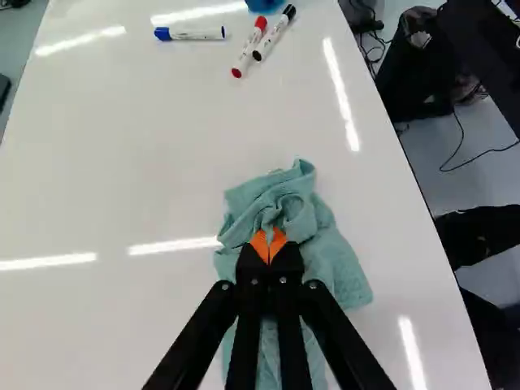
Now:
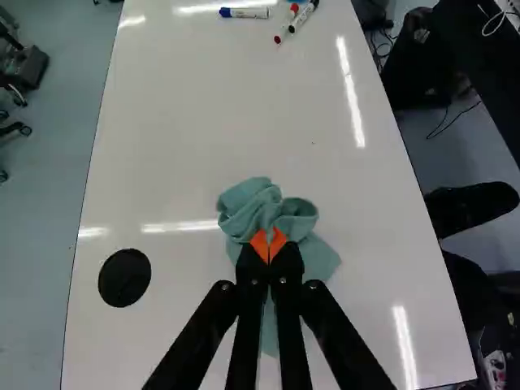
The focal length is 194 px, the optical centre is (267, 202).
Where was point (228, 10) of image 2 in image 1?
[166, 30]
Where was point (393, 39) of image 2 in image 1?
[387, 43]
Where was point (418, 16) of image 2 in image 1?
[413, 17]
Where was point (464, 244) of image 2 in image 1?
[479, 271]
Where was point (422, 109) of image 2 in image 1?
[421, 118]
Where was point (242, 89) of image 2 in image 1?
[184, 155]
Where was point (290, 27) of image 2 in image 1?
[254, 53]
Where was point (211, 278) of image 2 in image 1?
out of view
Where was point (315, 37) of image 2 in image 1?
[292, 65]
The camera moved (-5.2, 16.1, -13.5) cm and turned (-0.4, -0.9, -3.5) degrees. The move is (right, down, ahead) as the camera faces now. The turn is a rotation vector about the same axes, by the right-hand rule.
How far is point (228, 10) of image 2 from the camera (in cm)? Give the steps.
In image 1: (166, 30)
Lens distortion: too large to triangulate
Estimated depth: about 45.4 cm
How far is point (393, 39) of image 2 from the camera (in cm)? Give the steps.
In image 1: (387, 43)
Lens distortion: too large to triangulate
Estimated depth: about 142.7 cm
